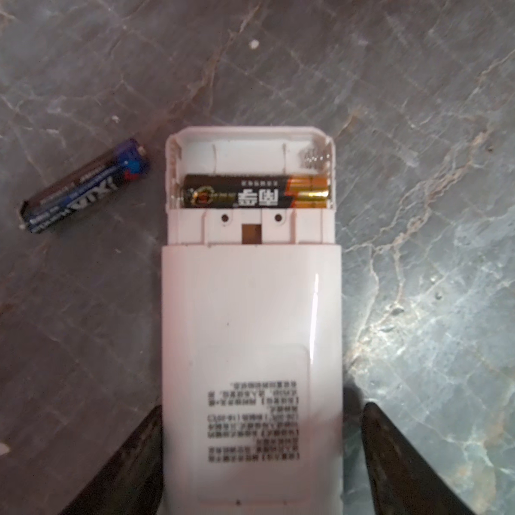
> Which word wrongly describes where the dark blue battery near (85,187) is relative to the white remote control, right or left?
Right
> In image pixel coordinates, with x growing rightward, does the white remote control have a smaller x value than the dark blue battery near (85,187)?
No
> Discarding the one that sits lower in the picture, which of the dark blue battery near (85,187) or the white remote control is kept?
The dark blue battery
